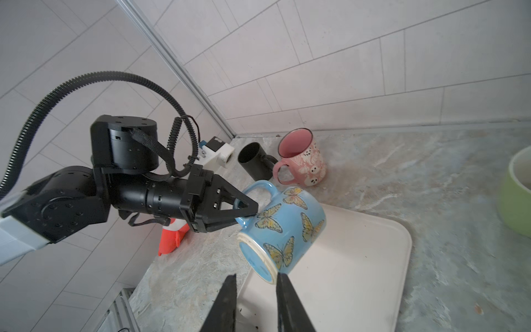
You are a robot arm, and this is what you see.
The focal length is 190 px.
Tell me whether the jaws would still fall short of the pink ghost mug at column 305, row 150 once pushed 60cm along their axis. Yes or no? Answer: no
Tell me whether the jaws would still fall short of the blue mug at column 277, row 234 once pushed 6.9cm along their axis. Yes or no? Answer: yes
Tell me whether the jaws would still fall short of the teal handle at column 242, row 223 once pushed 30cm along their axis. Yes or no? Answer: no
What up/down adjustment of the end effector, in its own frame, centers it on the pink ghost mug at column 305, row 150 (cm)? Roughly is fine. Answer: The gripper's vertical error to the pink ghost mug at column 305, row 150, expressed in its own frame, is 5cm down.
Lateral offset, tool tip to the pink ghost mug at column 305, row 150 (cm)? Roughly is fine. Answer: 10cm to the right to line up with the pink ghost mug at column 305, row 150.
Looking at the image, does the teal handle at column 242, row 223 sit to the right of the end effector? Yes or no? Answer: no
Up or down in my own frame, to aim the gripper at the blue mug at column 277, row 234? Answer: In the gripper's own frame, the vertical direction toward the blue mug at column 277, row 234 is down.
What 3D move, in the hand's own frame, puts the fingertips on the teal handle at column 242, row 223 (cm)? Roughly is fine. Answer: Measured from the fingertips in the tool frame, the teal handle at column 242, row 223 lies 2cm to the left, 10cm down and 16cm forward.
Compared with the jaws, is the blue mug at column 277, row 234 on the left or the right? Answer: Right, I think.
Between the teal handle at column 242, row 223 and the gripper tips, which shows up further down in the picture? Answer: The gripper tips are further down in the picture.
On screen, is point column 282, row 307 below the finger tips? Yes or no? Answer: Yes.
